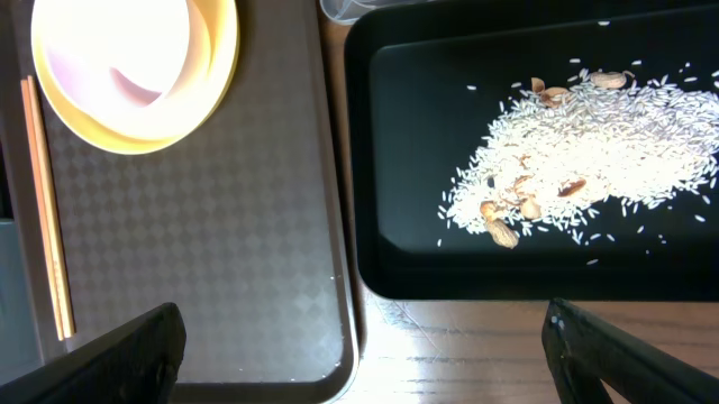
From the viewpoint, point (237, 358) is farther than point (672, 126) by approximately 8 centimeters.
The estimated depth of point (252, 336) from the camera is 30 centimeters.
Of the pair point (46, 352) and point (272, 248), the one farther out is point (46, 352).
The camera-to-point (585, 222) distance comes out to 25 centimeters.
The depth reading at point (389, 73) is 27 centimeters.
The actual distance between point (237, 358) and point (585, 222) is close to 29 centimeters.
